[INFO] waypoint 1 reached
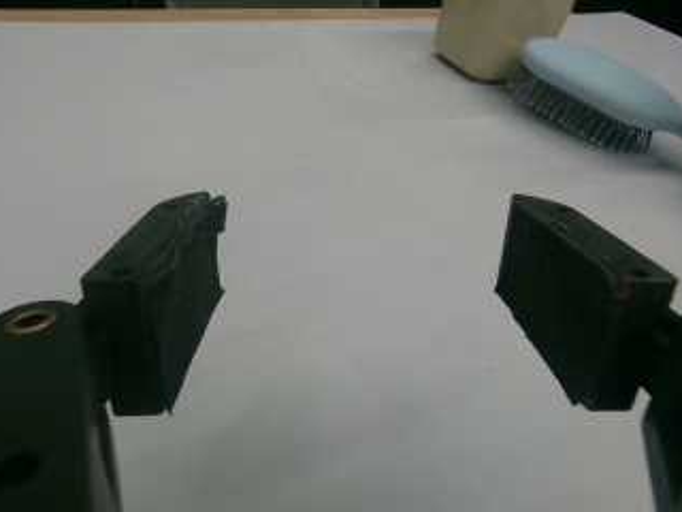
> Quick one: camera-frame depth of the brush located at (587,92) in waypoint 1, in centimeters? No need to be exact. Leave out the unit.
31
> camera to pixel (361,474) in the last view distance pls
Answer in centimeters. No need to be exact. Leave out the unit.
14
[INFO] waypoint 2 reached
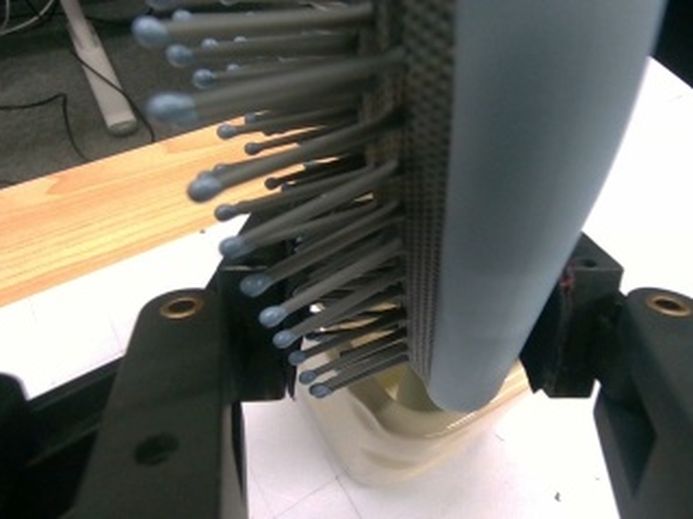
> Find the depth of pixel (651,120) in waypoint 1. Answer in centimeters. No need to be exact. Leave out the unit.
31
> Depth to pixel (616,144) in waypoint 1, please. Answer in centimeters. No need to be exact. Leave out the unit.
33
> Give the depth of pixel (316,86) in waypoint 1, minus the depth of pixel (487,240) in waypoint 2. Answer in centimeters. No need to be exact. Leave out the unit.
28
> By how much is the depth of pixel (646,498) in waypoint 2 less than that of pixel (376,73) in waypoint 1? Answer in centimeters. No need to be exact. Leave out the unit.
31
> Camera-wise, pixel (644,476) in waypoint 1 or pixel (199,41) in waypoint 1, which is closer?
pixel (644,476) in waypoint 1
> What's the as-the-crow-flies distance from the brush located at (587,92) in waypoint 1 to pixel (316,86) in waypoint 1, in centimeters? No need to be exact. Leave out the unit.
19
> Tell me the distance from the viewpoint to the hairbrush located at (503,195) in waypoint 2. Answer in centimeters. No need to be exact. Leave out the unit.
5
